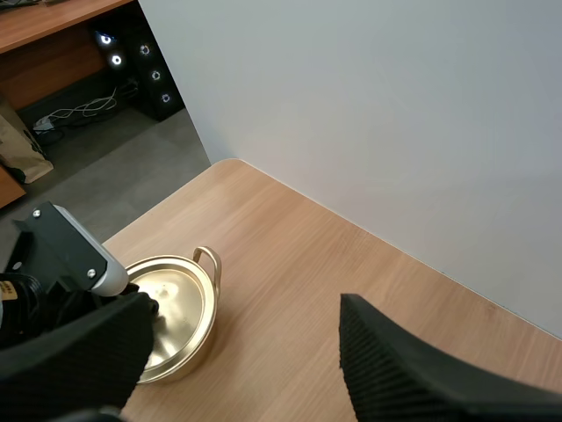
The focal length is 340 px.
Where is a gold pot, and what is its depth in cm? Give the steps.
Pixel: (176, 281)
Edges: (173, 256), (185, 374)
Apparent size = sqrt((185 - 173)**2 + (374 - 256)**2) = 119 px
True size ~ 15.3 cm
Distance = focal length * true size / apparent size = 340 * 15.3 / 119 = 43.7 cm
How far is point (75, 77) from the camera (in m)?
2.436
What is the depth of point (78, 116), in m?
2.563
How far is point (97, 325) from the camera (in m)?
0.084
